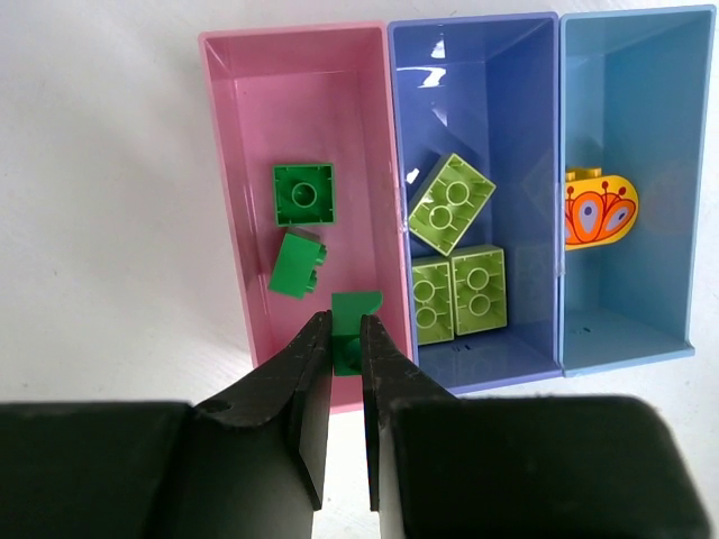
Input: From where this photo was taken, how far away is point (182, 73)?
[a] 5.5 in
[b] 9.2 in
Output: b
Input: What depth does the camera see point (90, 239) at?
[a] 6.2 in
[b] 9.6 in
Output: b
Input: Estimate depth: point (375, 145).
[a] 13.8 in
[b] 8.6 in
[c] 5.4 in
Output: b
